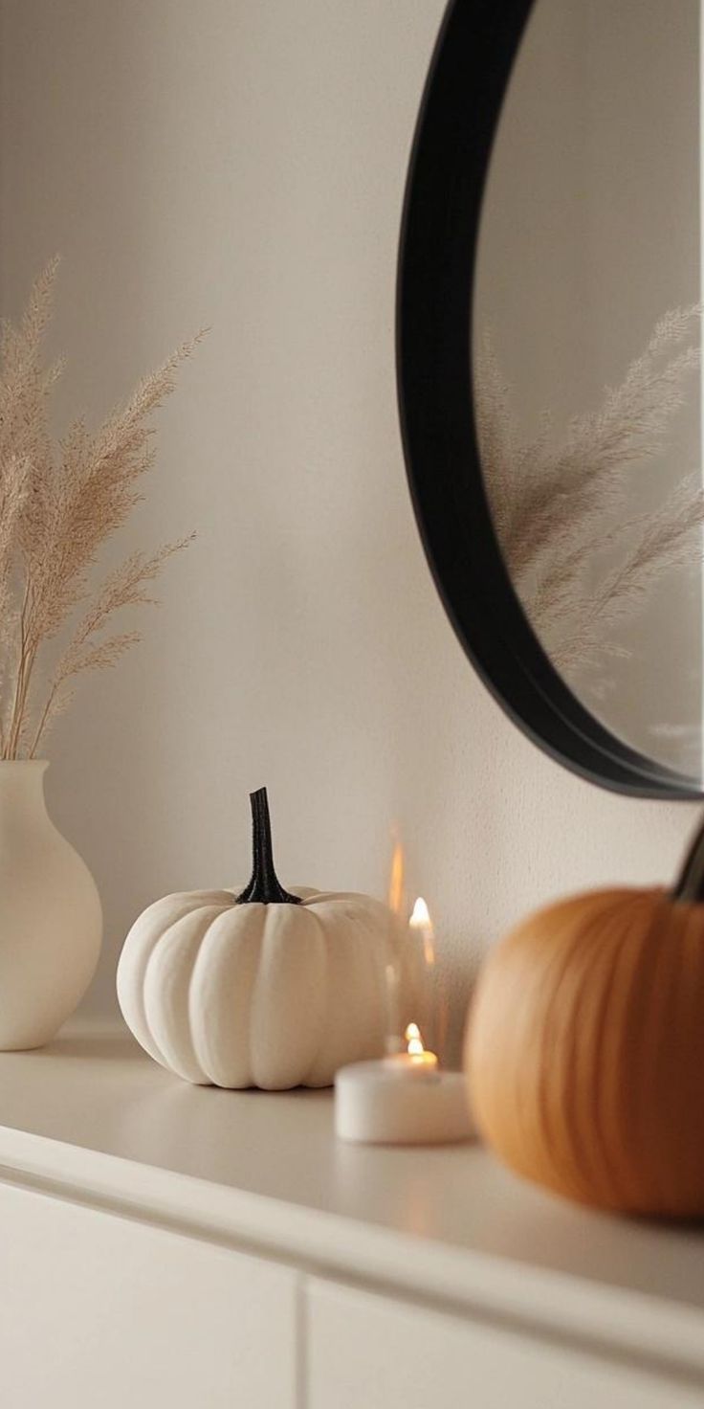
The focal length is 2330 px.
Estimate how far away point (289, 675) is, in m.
1.063
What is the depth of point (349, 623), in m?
1.033
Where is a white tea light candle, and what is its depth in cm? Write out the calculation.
Position in the image: (402, 1099)
Endpoints: (336, 1098), (466, 1101)
Apparent span = √((466 - 336)² + (1101 - 1098)²) = 130 px
Real span ≈ 4.6 cm
Depth = focal length · real span / apparent span = 2330 · 4.6 / 130 = 82.4 cm
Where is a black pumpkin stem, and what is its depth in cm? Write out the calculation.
Position in the image: (264, 860)
Endpoints: (258, 788), (268, 904)
Apparent span = √((268 - 258)² + (904 - 788)²) = 116 px
Real span ≈ 4.7 cm
Depth = focal length · real span / apparent span = 2330 · 4.7 / 116 = 94.4 cm
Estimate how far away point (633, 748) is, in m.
0.886
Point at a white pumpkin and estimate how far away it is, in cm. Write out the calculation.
Position in the image: (258, 978)
Endpoints: (117, 987), (385, 972)
Apparent span = √((385 - 117)² + (987 - 972)²) = 268 px
Real span ≈ 10.5 cm
Depth = focal length · real span / apparent span = 2330 · 10.5 / 268 = 91.3 cm
